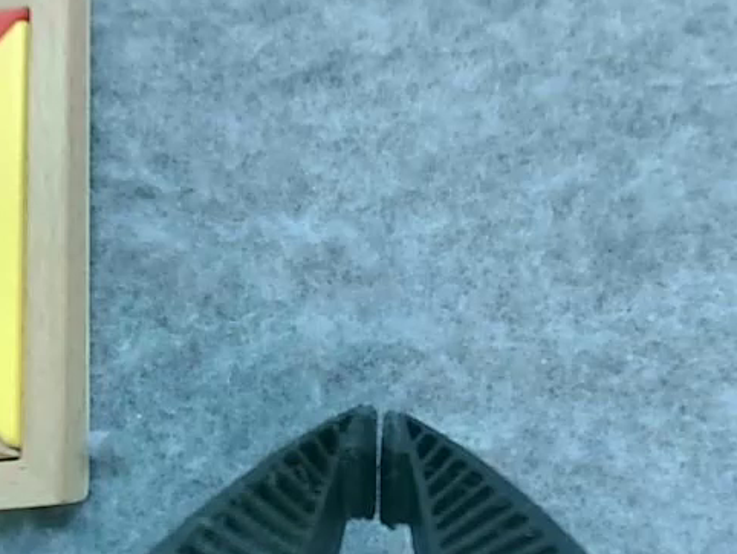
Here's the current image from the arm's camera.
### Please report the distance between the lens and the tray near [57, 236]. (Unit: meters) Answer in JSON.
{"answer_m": 0.148}

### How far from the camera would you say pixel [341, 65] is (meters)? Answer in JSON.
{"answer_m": 0.156}

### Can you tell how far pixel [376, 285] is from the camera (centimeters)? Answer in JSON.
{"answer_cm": 14.4}

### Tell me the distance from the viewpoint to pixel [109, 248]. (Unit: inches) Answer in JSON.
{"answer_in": 6.1}

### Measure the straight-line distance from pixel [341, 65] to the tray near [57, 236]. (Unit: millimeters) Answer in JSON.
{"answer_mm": 70}

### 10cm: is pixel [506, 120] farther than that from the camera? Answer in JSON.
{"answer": true}

